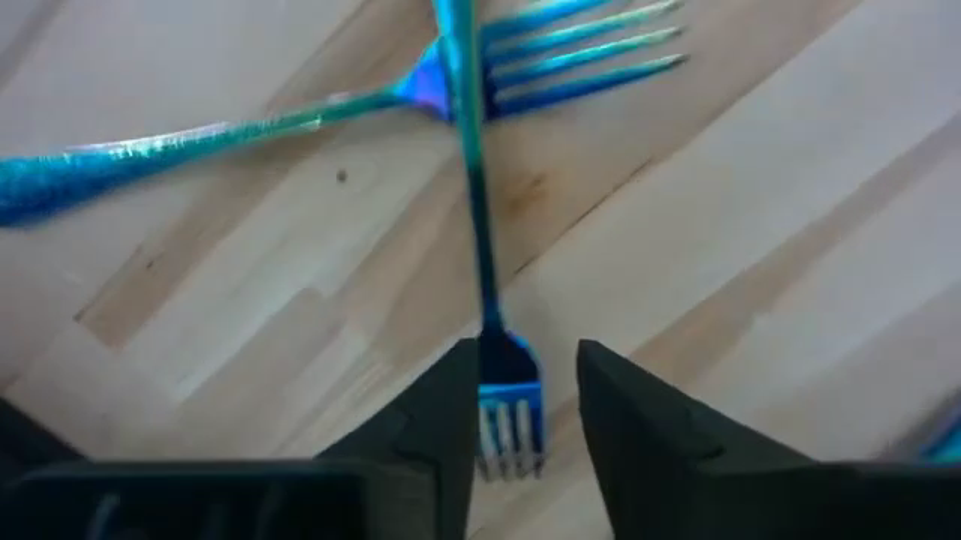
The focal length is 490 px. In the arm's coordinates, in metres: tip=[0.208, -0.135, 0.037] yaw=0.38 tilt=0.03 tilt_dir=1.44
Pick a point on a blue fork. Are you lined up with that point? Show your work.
Blue fork: pixel (48, 182)
Where the gripper would land: (515, 287)
Offset right in the image ≈ -0.142 m
Offset up in the image ≈ 0.034 m
Image right, in the arm's axes = (cos(yaw), sin(yaw)) = (cos(0.38), sin(0.38)) = (0.929, 0.371)
Image up, in the arm's axes = (-sin(yaw), cos(yaw)) = (-0.371, 0.929)
Move = offset right × image right + offset up × image up = -0.142 × (0.929, 0.371) + 0.034 × (-0.371, 0.929) = (-0.145, -0.021) m
Goal = tip + move = (0.208, -0.135) + (-0.145, -0.021) = (0.063, -0.156) m
Distance to move = √((-0.145)² + (-0.021)²) = 0.147 m
Lined up (within 0.02 m)? 0.147 ≥ 0.02, so no
